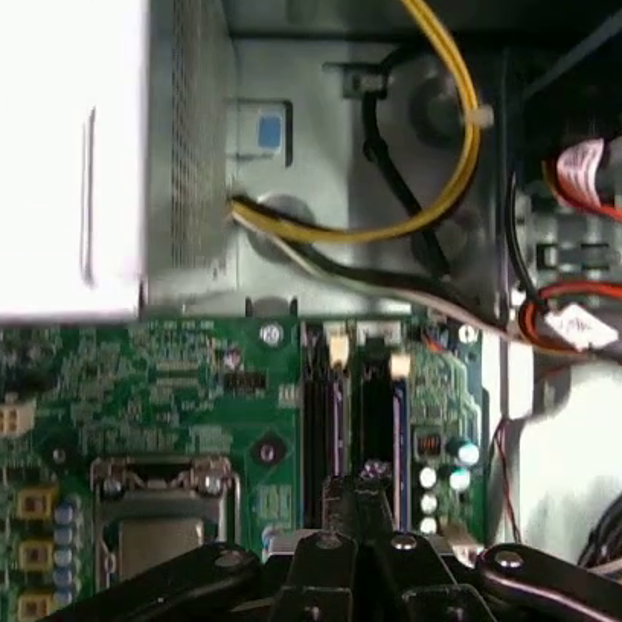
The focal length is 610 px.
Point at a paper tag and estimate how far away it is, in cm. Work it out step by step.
Location: (584, 331)
Edge pixels: (557, 313), (605, 345)
Apparent span = sqrt((605 - 557)^2 + (345 - 313)^2) = 58 px
Physical span ≈ 1.4 cm
Distance = focal length * physical span / apparent span = 610 * 1.4 / 58 = 14.7 cm
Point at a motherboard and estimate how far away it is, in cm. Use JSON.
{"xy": [19, 468], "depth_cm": 21.6}
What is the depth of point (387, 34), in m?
0.231
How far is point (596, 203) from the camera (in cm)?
17.1
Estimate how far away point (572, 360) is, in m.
0.240
